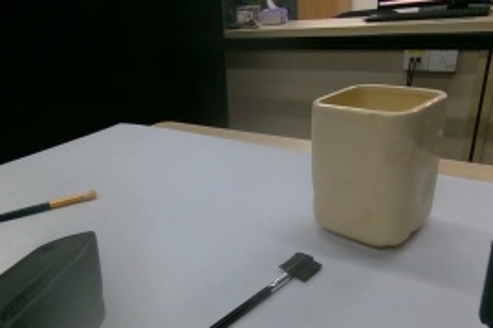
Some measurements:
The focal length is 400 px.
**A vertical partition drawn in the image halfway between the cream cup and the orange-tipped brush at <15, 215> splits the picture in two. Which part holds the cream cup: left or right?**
right

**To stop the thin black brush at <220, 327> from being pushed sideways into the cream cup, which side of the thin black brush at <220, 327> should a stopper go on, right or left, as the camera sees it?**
right

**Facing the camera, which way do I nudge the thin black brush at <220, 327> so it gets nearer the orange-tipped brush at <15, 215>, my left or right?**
right

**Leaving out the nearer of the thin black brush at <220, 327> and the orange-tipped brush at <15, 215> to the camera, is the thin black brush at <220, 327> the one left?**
no

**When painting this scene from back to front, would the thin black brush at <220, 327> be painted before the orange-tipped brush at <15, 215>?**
no

